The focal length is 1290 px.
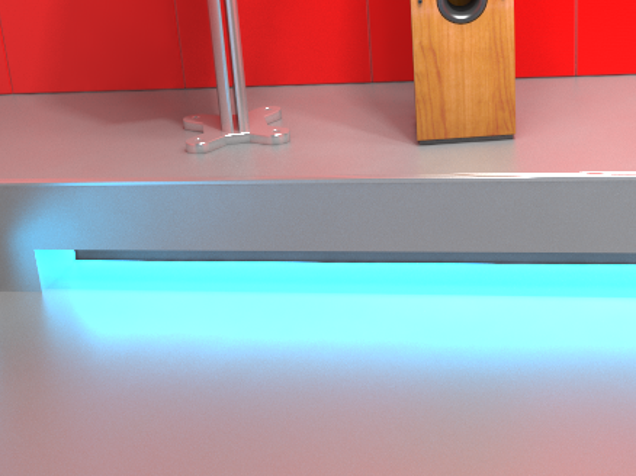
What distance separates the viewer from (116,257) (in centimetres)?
296

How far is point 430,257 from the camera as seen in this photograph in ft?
9.14

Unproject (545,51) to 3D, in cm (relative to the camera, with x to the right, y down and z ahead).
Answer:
(54, -45, 317)

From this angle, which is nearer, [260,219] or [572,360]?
[572,360]

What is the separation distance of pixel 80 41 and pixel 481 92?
1.24 m

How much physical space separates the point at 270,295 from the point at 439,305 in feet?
1.18

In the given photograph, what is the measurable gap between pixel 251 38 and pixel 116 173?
75 cm

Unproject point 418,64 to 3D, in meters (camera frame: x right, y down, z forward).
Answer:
(0.20, -0.35, 2.67)

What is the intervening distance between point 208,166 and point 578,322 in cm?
84

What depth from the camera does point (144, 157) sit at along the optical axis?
2828 mm

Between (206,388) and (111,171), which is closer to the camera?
(206,388)

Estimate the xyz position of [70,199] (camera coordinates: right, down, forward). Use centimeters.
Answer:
(-52, -8, 271)

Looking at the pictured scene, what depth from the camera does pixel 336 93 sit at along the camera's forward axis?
10.6 ft

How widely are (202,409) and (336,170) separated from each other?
2.10 ft

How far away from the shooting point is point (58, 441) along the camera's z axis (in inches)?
84.3

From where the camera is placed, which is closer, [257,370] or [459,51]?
[257,370]

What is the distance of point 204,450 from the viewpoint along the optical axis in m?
2.07

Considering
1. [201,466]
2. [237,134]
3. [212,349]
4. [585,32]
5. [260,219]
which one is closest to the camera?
[201,466]

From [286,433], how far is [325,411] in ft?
0.31

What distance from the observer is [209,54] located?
11.0ft

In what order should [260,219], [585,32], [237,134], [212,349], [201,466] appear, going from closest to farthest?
[201,466] < [212,349] < [260,219] < [237,134] < [585,32]

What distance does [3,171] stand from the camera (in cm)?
282

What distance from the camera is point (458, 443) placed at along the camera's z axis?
204 centimetres
